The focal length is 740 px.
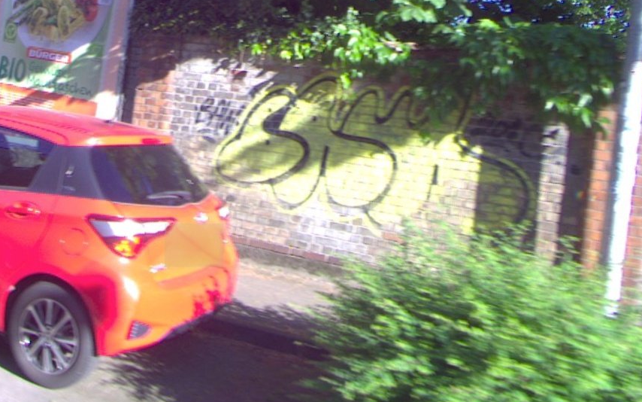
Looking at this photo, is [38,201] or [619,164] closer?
[38,201]

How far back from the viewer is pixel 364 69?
282 inches

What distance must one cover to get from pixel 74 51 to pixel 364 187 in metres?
3.82

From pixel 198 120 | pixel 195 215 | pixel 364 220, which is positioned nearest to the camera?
pixel 195 215

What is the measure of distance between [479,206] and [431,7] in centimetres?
187

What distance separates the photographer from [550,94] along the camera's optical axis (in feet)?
21.5

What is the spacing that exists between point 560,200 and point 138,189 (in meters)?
3.88

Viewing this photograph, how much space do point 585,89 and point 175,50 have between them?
3.99 metres

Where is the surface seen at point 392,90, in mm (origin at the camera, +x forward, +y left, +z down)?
(7191, -643, -1002)

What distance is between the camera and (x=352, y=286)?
7.35 m

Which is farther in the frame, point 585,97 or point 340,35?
point 340,35

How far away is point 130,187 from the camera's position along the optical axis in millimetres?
4416

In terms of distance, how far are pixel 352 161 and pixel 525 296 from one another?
11.4 ft

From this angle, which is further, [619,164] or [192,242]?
[619,164]

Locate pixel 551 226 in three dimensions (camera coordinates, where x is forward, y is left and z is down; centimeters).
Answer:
(680, -188, 18)

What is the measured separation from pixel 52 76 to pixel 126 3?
1326 mm

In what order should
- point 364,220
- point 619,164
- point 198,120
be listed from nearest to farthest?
1. point 619,164
2. point 364,220
3. point 198,120

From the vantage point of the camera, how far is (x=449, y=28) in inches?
282

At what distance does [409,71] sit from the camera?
705 centimetres

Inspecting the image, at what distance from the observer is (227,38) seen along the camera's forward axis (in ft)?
25.1

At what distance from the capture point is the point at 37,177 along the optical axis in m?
4.26

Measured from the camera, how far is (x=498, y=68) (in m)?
6.63

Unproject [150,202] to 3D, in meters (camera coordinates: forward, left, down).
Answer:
(4.26, 0.99, 0.02)
